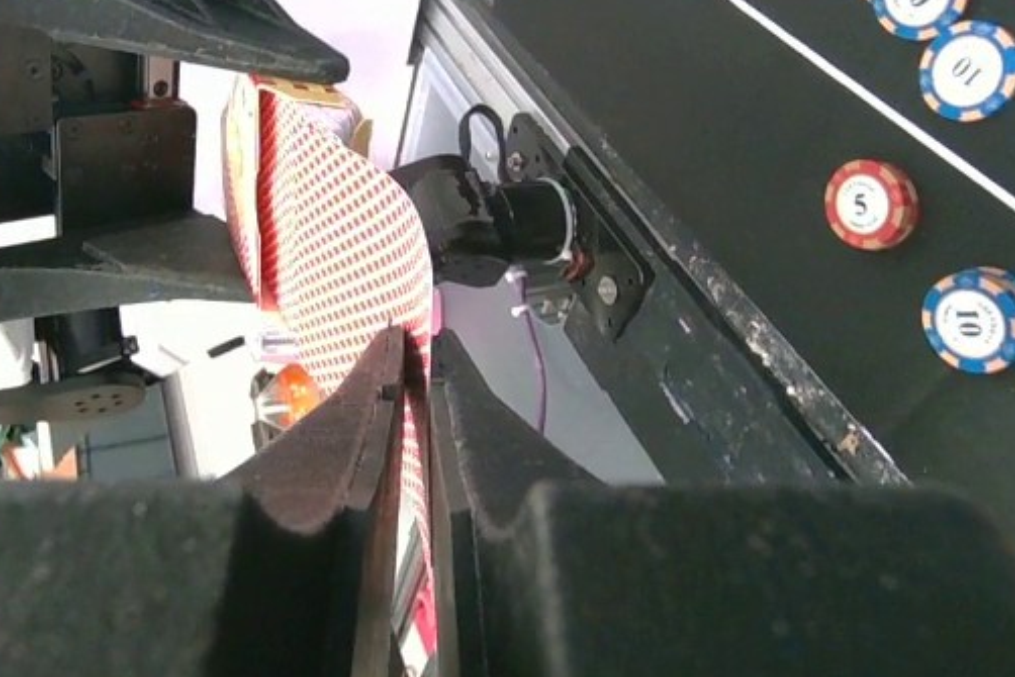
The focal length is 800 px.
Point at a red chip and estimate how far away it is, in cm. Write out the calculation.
Position in the image: (874, 205)
Opposite edges: (872, 160), (872, 249)
Size in pixels = 249 - 160 = 89 px
Physical size ≈ 4.0 cm
Depth = focal length · physical size / size in pixels = 800 · 4.0 / 89 = 36.0 cm
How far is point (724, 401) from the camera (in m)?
0.475
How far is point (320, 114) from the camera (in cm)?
19.0
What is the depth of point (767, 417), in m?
0.446
